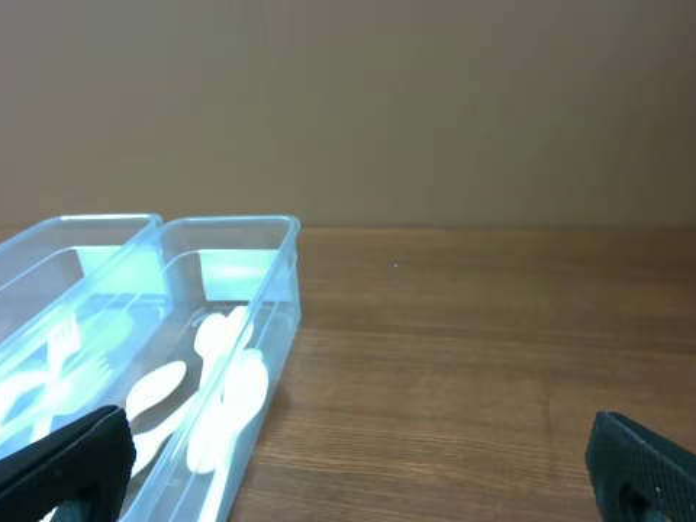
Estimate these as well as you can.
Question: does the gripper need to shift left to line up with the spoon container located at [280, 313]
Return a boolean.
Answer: True

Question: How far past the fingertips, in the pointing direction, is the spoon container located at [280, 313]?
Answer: Approximately 26.3 centimetres

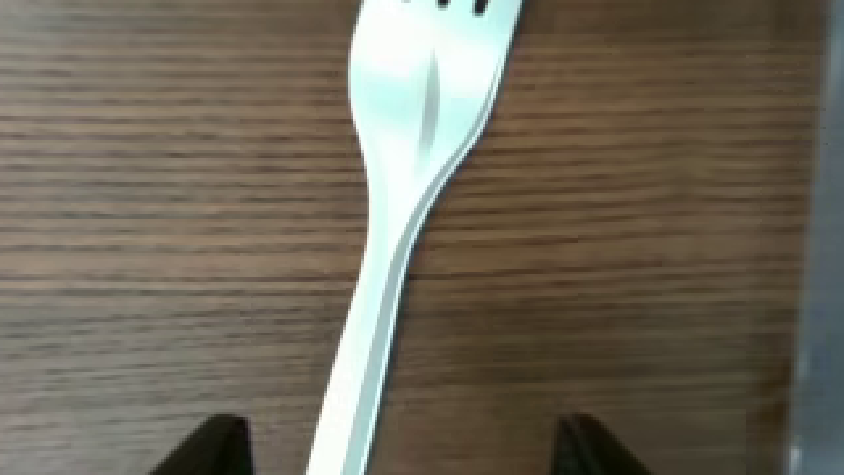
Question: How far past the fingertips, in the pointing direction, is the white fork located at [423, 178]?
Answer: Approximately 6.6 centimetres

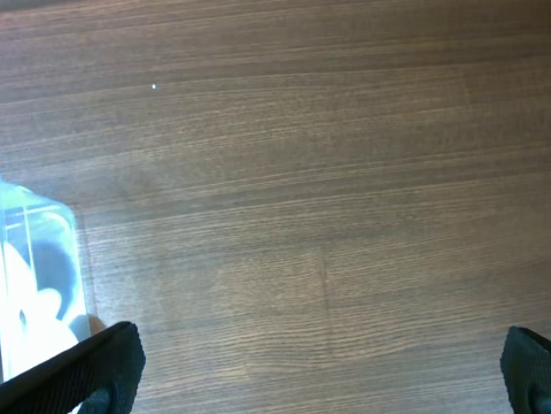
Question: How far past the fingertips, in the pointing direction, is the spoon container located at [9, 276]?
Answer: Approximately 19.2 centimetres

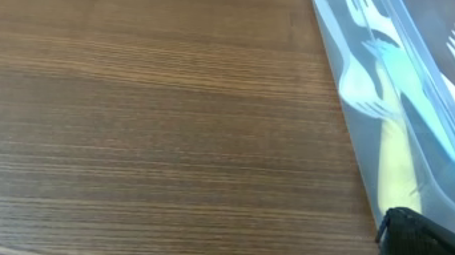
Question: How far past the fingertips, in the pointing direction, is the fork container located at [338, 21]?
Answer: Approximately 22.0 centimetres

